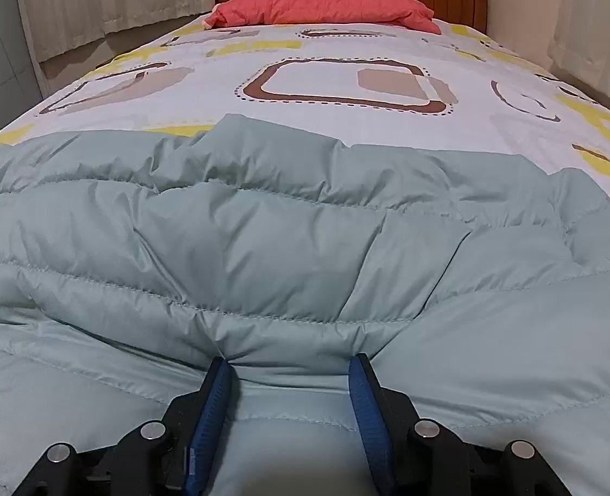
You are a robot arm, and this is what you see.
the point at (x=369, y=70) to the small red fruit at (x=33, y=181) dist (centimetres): Not in view.
pixel of the pale green padded jacket: (x=286, y=246)
the point at (x=365, y=66) z-depth (centimetres): 46.9
camera range to the bed at (x=341, y=79) (centimetres): 40.2
further back: the point at (x=480, y=95) or the point at (x=63, y=299): point at (x=480, y=95)
